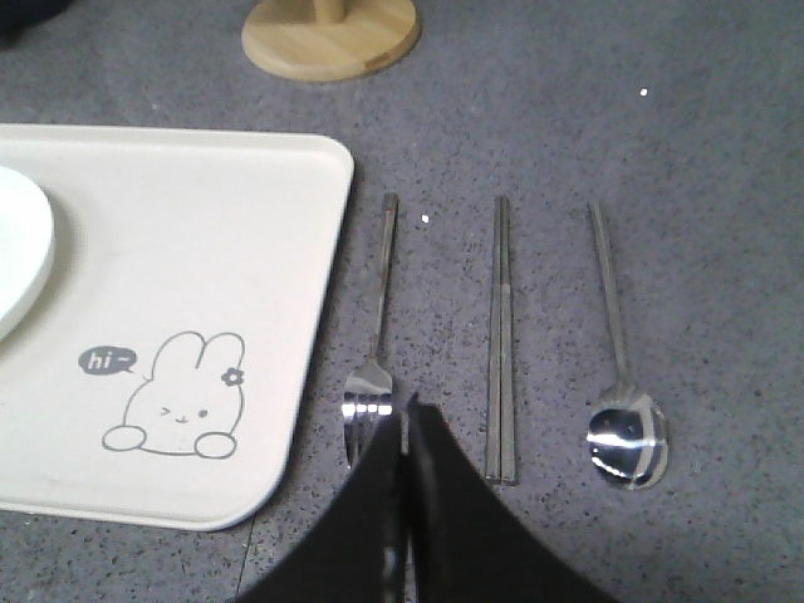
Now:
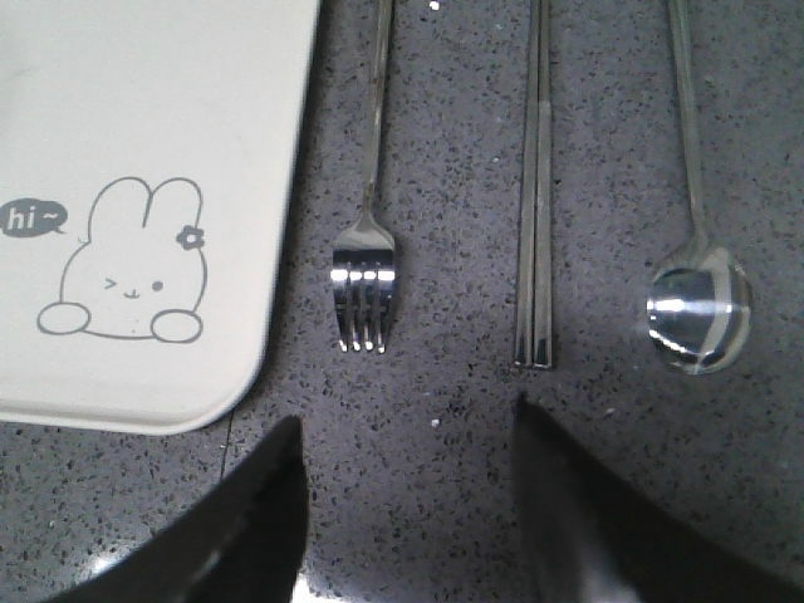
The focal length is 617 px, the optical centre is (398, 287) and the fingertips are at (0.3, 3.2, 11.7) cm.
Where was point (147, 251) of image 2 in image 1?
[197, 387]
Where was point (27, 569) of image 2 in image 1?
out of view
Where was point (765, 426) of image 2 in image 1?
[688, 533]
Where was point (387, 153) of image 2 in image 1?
[388, 318]
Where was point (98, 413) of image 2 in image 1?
[145, 514]
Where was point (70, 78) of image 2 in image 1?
[151, 260]
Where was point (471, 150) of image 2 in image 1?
[452, 317]
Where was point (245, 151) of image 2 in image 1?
[281, 314]
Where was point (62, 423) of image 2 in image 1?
[113, 519]
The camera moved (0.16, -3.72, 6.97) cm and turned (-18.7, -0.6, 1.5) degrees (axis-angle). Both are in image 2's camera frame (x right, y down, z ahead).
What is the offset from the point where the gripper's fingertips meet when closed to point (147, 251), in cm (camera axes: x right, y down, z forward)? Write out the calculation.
Match in image 1: (197, 387)
Lens distortion: small
Corrected for the turn = (197, 387) rotated by (18.7, 0.6, -1.5) degrees = (204, 189)
Disparity in y = 189 − 251 = -62 px
Pixels from centre = 189 − 287 = -98 px
Depth = (focal length × move down − pixels from centre × move ahead) ÷ disparity = (617 × (-3.72) − (-98) × 6.97) ÷ (-62) = (-2295.24 − (-683.06)) ÷ (-62) = -1612.18 ÷ (-62) = 26.0 cm
Right of the camera = (x − centre x) × depth ÷ focal length = (147 − 398) × 26.0 ÷ 617 = -10.6 cm
Down from the camera = (y − centre y) × depth ÷ focal length = (251 − 287) × 26.0 ÷ 617 = -1.5 cm
Offset = (right, down, depth) − fingertips = (-10.6, -1.5, 26.0) − (0.3, 3.2, 11.7) = (-10.9, -4.7, 14.3) cm
Between the fingers? no
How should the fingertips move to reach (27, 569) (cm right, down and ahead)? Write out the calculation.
Match in image 1: out of view, so can't triangulate
Depth by eye ≈ 21.9 cm
Right of the camera = (x − centre x) × depth ÷ focal length = (27 − 398) × 21.9 ÷ 617 = -13.2 cm
Down from the camera = (y − centre y) × depth ÷ focal length = (569 − 287) × 21.9 ÷ 617 = 10.0 cm
Offset = (right, down, depth) − fingertips = (-13.2, 10.0, 21.9) − (0.3, 3.2, 11.7) = (-13.5, 6.8, 10.2) cm
Between the fingers? no
